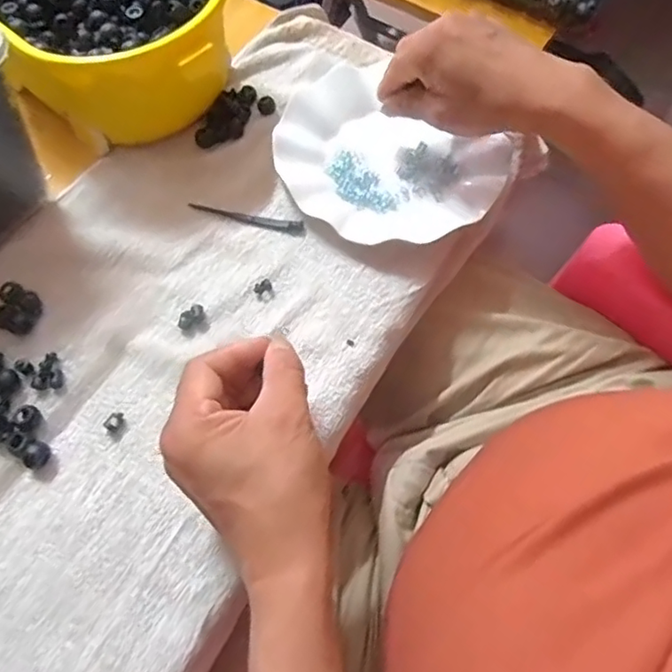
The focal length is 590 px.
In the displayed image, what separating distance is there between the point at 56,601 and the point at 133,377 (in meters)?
0.13

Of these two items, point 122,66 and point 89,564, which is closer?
point 89,564

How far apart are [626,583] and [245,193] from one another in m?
0.36

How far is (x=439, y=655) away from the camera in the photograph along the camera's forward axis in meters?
0.29

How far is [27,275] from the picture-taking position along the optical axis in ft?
1.37

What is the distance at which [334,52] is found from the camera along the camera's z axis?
1.772 ft

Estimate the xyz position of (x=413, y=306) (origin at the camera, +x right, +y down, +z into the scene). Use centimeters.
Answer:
(5.7, -2.3, 42.8)

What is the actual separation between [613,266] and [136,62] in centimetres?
37.8

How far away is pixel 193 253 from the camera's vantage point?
1.431 ft

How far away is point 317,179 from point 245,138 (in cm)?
7.6

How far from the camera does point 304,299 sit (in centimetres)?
41.8

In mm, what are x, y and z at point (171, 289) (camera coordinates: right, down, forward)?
(-118, -34, 423)

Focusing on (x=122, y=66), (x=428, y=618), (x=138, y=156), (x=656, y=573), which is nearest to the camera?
(x=656, y=573)

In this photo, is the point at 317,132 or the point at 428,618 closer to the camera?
the point at 428,618

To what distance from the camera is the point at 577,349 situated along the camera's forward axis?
440 millimetres

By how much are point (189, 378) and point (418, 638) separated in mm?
176

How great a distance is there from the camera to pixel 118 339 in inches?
16.07

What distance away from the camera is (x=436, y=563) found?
327mm

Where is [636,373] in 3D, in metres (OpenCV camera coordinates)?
(0.221, 0.027, 0.432)

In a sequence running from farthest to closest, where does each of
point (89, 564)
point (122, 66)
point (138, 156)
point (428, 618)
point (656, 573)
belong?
1. point (138, 156)
2. point (122, 66)
3. point (89, 564)
4. point (428, 618)
5. point (656, 573)

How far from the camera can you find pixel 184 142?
478mm

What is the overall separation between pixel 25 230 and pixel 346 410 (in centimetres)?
27.3

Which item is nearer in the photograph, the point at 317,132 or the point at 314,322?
the point at 314,322
